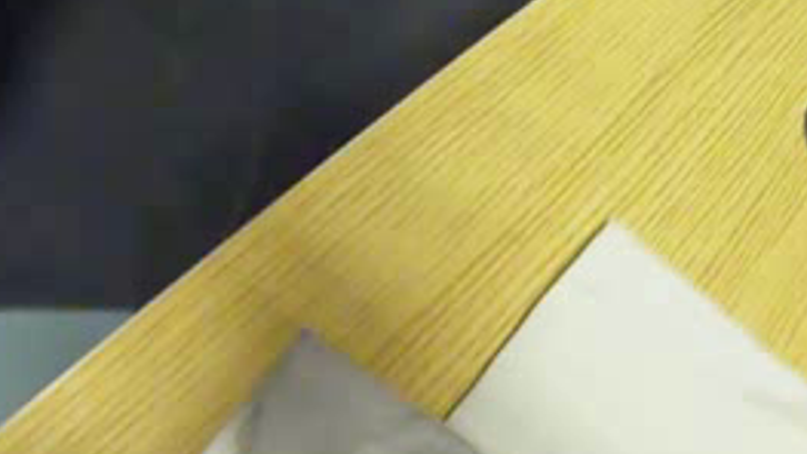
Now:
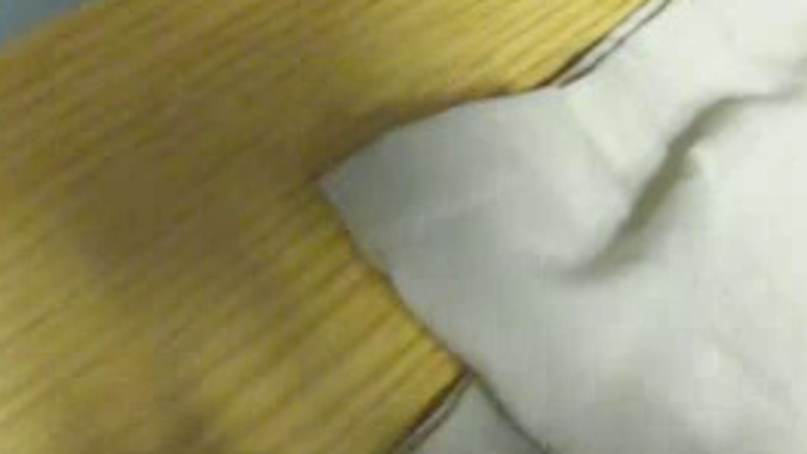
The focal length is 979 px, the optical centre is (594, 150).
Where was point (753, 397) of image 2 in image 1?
out of view
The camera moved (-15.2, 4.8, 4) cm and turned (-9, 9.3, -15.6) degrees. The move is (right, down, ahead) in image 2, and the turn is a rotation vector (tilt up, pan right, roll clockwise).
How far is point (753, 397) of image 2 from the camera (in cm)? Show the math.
In image 1: out of view, so can't triangulate
Depth ~ 19.7 cm
